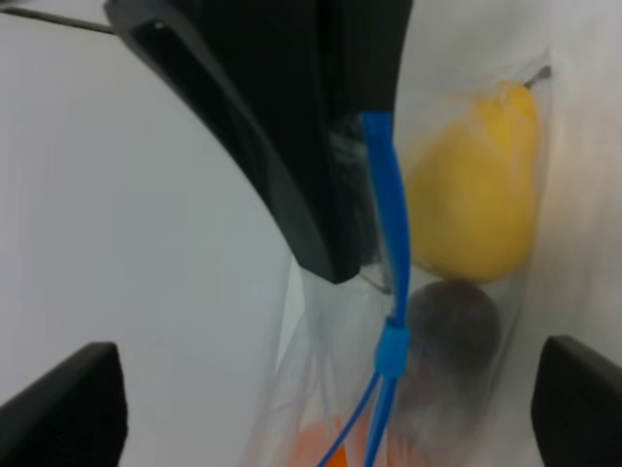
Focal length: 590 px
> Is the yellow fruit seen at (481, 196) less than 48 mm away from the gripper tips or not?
no
